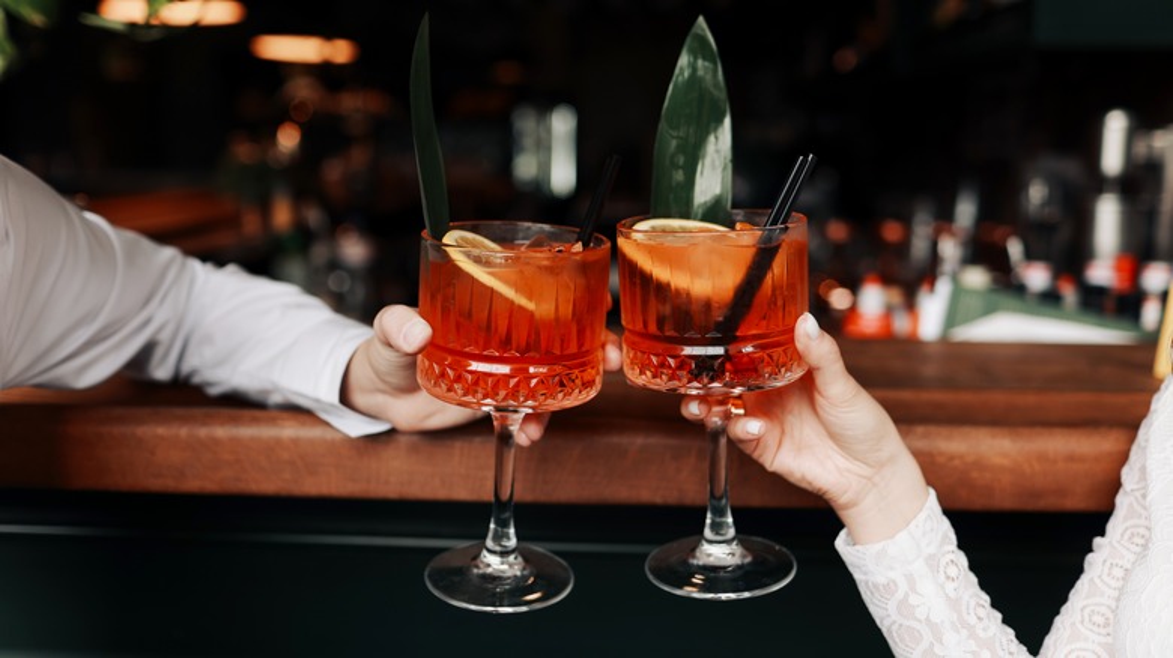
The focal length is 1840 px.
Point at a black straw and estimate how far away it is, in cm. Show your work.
Location: (766, 248)
Edges: (725, 334), (808, 155)
Apparent span = sqrt((808 - 725)^2 + (334 - 155)^2) = 197 px
Actual span ≈ 9.4 cm
Depth = focal length * actual span / apparent span = 1840 * 9.4 / 197 = 87.8 cm
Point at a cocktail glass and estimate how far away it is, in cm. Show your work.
Location: (509, 374)
Edges: (497, 612), (518, 224)
Apparent span = sqrt((518 - 497)^2 + (612 - 224)^2) = 389 px
Actual span ≈ 18.5 cm
Depth = focal length * actual span / apparent span = 1840 * 18.5 / 389 = 87.5 cm
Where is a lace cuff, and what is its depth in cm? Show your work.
Location: (901, 544)
Edges: (847, 565), (951, 526)
Apparent span = sqrt((951 - 847)^2 + (565 - 526)^2) = 111 px
Actual span ≈ 5.6 cm
Depth = focal length * actual span / apparent span = 1840 * 5.6 / 111 = 92.8 cm
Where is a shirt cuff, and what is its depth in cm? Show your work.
Location: (334, 376)
Edges: (331, 322), (346, 434)
Apparent span = sqrt((346 - 331)^2 + (434 - 322)^2) = 113 px
Actual span ≈ 6.3 cm
Depth = focal length * actual span / apparent span = 1840 * 6.3 / 113 = 102.6 cm
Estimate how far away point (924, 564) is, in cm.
92.5
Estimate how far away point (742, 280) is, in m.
0.875
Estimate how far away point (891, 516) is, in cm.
92.7
